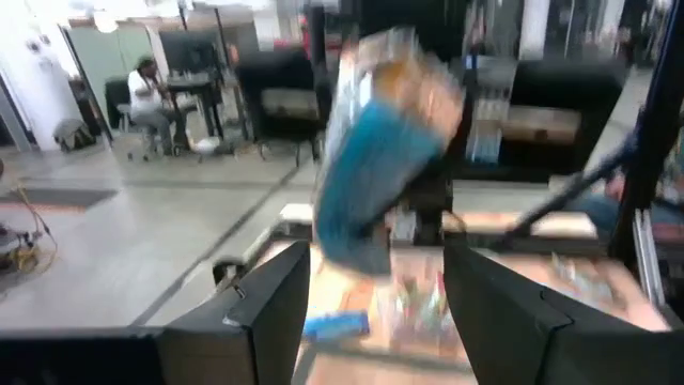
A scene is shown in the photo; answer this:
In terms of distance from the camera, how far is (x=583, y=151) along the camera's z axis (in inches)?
6.20

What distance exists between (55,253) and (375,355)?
3003mm

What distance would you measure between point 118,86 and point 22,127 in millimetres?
1814

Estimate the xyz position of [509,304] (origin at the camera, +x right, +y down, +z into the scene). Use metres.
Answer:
(0.033, 0.022, 0.069)

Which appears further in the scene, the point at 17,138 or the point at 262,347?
the point at 17,138

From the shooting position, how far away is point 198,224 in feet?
9.105

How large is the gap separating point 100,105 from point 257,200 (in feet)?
9.494

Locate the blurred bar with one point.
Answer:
[374, 160]

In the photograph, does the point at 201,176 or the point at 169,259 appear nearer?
the point at 169,259

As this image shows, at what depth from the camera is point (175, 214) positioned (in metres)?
2.958

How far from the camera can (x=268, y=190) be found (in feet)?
10.538

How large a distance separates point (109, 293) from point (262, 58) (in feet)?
7.950

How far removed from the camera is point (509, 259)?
695 mm

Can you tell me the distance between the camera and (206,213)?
2.921 meters

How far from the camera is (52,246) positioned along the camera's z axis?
2649mm

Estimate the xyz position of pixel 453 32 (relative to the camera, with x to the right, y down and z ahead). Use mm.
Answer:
(53, -79, 168)

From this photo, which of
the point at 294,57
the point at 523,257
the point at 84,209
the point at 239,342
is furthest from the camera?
the point at 84,209

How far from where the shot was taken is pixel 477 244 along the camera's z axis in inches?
28.17
